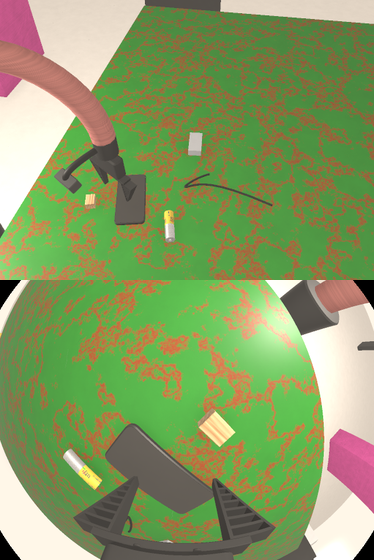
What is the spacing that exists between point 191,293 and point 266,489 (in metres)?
0.279

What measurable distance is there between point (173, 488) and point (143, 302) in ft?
0.733

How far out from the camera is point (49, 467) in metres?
0.174

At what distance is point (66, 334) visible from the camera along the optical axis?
0.109 m

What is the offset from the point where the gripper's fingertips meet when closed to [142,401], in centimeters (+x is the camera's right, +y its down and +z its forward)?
(-3.3, -8.1, 1.1)

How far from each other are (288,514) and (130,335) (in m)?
0.431

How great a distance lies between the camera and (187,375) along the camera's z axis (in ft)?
0.414

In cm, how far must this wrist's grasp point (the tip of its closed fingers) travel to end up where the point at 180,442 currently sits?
4.4

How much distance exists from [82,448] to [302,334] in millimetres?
429

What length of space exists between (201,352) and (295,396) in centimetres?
12.6

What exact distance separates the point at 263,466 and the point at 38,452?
44.3 cm

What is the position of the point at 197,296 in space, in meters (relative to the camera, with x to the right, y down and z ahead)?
(0.012, -0.132, 0.102)

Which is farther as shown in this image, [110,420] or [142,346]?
[110,420]

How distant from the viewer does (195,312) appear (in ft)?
0.354

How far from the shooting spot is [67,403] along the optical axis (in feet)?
0.444

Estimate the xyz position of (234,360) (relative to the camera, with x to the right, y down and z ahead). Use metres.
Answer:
(0.048, -0.060, 0.121)

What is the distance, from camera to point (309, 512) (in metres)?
0.201

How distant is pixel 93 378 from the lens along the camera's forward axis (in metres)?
0.127

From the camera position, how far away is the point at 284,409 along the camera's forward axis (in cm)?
13.2

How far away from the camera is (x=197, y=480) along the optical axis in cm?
15.1

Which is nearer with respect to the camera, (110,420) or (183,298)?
(183,298)

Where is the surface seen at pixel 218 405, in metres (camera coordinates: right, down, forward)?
(0.032, -0.014, 0.133)

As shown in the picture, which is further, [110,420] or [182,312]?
[110,420]

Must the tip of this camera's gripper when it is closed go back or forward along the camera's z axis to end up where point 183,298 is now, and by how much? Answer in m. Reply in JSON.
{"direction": "back", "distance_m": 0.020}
